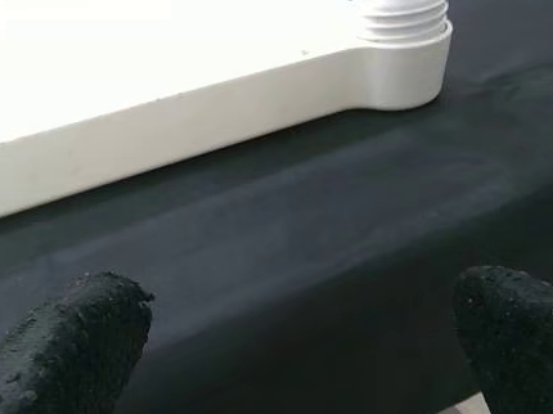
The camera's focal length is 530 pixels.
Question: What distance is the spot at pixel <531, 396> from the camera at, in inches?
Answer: Looks like 3.0 inches.

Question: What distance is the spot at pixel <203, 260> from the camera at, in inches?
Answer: Looks like 7.3 inches.

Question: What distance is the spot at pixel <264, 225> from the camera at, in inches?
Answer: Looks like 7.8 inches.

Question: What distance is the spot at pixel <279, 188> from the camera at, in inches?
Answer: Looks like 8.5 inches.

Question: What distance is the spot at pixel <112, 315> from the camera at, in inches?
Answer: Looks like 3.3 inches.

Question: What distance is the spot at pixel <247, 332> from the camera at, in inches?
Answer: Looks like 6.5 inches.

